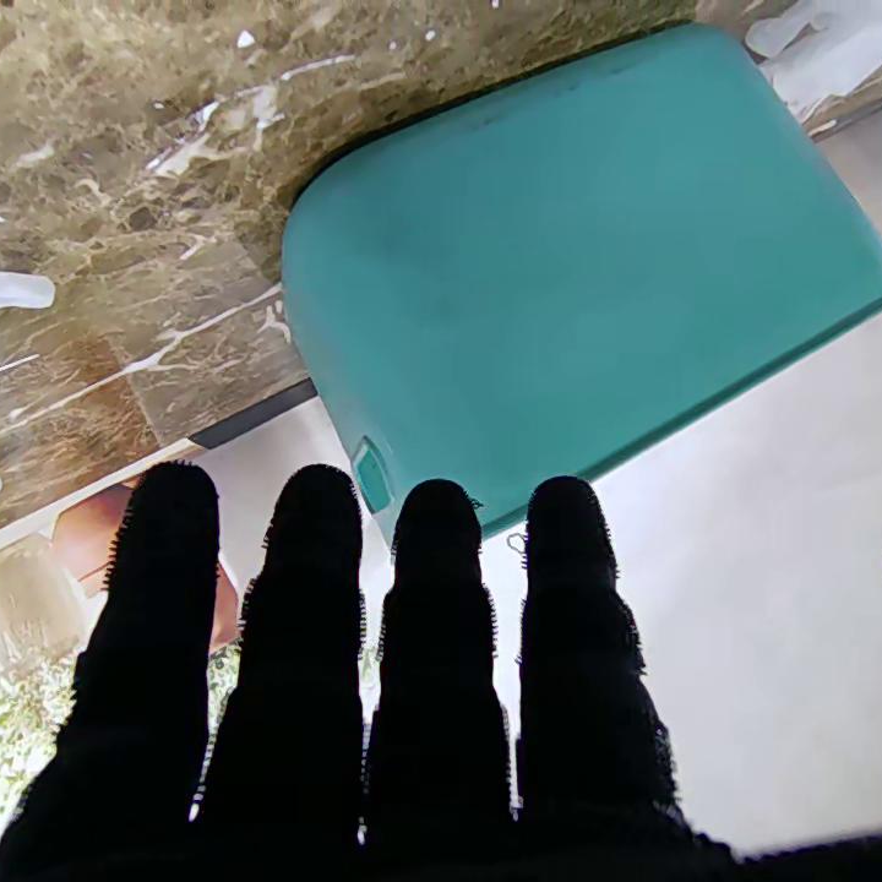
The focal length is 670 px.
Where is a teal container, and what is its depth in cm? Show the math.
Pixel: (576, 255)
Edge pixels: (475, 100), (665, 435)
Apparent span = √((665 − 475)² + (435 − 100)²) = 385 px
Physical span ≈ 14.3 cm
Distance = focal length × physical span ÷ apparent span = 670 × 14.3 ÷ 385 = 24.9 cm
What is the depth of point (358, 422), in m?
0.260
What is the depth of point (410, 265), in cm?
23.5
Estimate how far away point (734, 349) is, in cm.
24.1
